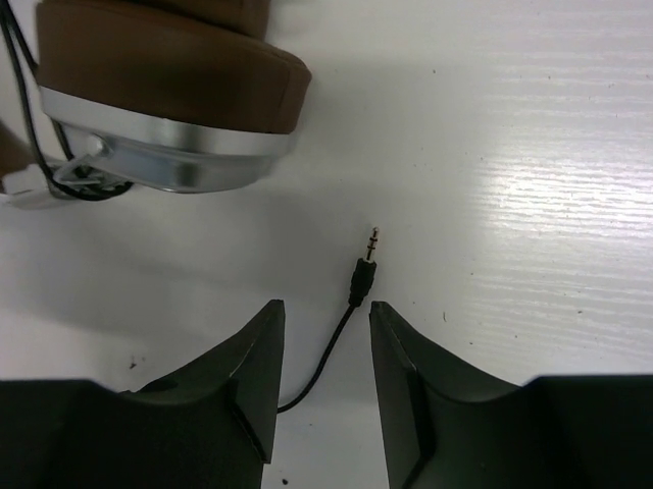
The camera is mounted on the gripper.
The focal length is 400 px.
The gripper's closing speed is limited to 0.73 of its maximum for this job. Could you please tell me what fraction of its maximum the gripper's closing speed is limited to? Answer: 0.73 of its maximum
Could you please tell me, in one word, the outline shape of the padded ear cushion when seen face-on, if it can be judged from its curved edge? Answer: Round
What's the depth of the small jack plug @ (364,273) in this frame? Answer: 16.3 cm
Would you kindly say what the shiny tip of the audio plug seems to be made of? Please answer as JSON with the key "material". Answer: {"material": "metal"}
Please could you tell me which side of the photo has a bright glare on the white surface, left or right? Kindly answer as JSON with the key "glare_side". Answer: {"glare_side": "right"}
